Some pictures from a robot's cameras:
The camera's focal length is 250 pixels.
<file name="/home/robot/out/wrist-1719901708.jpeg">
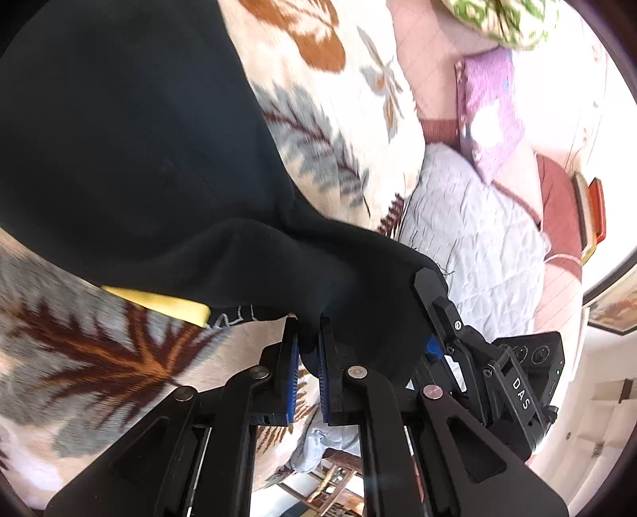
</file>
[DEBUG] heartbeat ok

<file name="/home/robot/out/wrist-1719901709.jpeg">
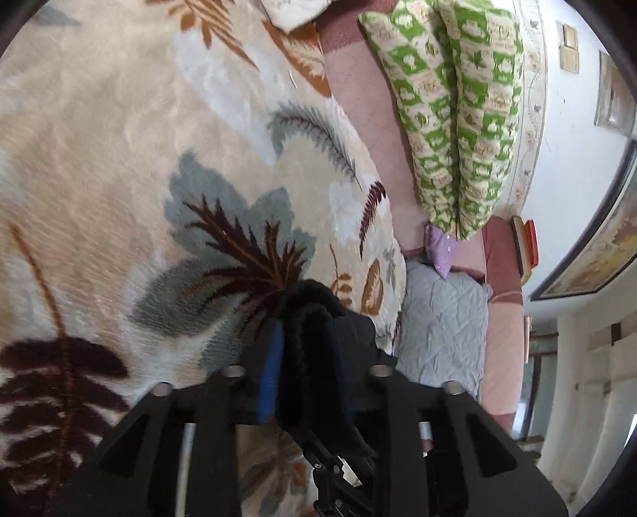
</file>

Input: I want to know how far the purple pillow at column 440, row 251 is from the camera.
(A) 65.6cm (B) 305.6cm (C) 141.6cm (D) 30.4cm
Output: (A) 65.6cm
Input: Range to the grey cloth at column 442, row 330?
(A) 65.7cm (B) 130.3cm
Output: (A) 65.7cm
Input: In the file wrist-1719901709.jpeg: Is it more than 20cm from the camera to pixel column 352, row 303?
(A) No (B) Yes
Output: (B) Yes
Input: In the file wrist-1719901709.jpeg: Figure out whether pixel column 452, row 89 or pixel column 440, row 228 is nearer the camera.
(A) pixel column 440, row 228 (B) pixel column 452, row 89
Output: (B) pixel column 452, row 89
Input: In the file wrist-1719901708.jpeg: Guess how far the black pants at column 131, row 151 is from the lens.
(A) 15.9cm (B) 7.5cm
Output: (B) 7.5cm
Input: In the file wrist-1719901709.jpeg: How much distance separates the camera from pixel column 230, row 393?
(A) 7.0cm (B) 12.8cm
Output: (A) 7.0cm
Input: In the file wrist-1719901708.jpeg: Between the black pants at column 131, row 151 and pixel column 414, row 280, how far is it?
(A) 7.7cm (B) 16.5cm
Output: (B) 16.5cm
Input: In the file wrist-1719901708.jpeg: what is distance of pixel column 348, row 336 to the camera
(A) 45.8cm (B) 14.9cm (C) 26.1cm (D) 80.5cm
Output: (B) 14.9cm
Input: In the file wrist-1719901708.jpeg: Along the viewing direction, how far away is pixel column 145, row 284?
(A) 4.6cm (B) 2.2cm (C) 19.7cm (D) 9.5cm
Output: (D) 9.5cm
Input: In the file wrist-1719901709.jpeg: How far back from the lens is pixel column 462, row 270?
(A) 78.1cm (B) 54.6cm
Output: (A) 78.1cm
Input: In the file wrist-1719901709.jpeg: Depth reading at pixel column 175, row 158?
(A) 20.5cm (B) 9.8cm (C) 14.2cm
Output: (B) 9.8cm
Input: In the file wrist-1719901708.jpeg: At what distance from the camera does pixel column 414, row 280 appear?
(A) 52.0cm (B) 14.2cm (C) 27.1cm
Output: (B) 14.2cm
